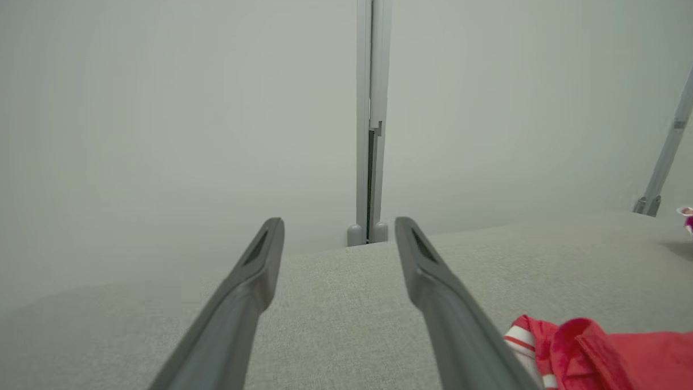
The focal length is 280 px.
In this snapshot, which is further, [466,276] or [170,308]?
[466,276]

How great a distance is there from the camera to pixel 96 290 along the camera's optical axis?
13.24 inches

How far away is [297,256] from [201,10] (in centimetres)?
50.3

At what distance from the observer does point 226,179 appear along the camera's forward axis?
2.103 ft

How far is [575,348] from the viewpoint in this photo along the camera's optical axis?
0.672ft

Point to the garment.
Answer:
[619,359]

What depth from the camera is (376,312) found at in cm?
27.9

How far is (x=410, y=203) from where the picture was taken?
77.4cm

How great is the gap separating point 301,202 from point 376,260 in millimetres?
364

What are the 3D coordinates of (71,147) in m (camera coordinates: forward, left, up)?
(0.545, 0.558, 0.098)

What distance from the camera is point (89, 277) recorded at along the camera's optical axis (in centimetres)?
63.8

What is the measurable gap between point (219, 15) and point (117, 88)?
0.247 meters

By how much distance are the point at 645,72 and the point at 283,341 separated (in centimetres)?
119.6

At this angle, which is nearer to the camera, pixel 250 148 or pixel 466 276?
pixel 466 276

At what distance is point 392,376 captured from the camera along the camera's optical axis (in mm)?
213

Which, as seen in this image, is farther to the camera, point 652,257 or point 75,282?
point 75,282

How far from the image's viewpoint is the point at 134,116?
0.558m

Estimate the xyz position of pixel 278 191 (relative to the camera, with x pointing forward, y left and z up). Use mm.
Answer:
(679, 163, 8)
